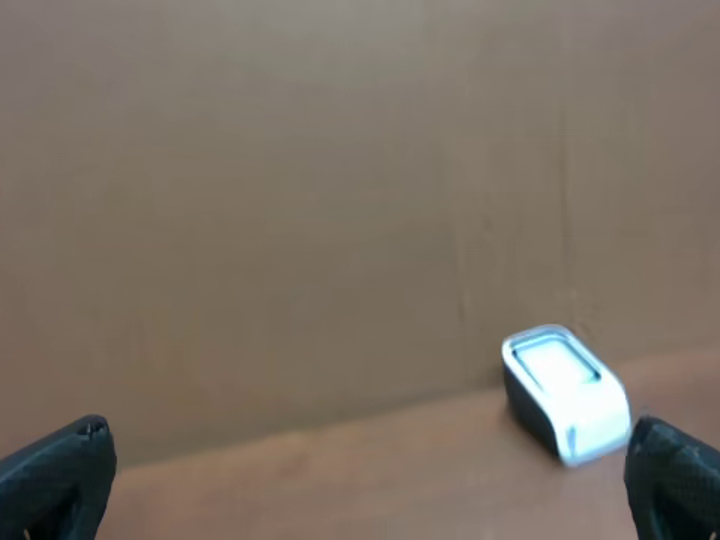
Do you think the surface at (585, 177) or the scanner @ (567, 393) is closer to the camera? It looks like the scanner @ (567, 393) is nearer.
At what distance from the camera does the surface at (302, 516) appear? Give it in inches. Somewhere near 19.8 in.
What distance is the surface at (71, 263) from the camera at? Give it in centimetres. 59.4 cm.
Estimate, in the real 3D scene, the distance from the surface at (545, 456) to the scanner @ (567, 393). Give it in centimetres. Looks like 7.4 cm.
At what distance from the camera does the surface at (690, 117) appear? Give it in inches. Estimated at 22.7 in.
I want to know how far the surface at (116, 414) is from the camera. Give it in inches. 25.8 in, roughly.
